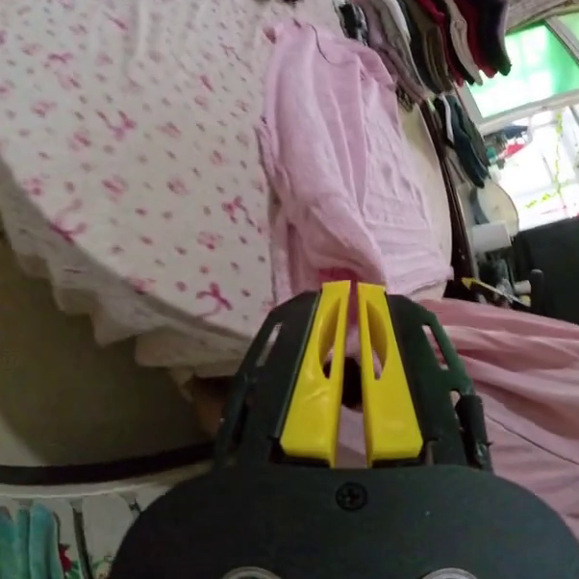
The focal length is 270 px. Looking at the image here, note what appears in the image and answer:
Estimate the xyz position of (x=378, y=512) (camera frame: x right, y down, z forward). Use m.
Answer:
(0.015, 0.045, 0.041)

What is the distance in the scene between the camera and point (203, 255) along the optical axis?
0.241m

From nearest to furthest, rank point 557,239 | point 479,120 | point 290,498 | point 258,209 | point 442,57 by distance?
1. point 290,498
2. point 258,209
3. point 442,57
4. point 557,239
5. point 479,120

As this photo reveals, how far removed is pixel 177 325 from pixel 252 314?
71mm

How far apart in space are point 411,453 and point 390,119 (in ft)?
2.764

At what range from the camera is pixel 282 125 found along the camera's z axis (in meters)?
0.332

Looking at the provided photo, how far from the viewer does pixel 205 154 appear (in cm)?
25.7

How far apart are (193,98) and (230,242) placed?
6.71 inches

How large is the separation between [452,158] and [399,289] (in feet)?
3.300

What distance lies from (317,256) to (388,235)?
25.8 cm

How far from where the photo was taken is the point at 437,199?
2.738 feet

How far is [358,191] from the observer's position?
43.2cm

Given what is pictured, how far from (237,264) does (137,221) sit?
100 millimetres

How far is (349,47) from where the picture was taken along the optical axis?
51.4cm

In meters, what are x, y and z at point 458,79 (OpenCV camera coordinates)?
(0.572, -0.794, 0.684)

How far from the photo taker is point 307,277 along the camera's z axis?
0.308m

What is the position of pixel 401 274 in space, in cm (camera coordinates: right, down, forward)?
(21.8, -3.0, 49.8)

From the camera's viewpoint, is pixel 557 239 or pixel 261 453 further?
pixel 557 239

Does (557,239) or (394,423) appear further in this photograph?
(557,239)

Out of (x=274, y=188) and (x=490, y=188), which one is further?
(x=490, y=188)

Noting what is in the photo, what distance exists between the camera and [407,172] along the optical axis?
0.637 meters

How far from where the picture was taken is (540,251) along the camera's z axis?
3.599ft

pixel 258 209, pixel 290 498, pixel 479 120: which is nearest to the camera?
pixel 290 498
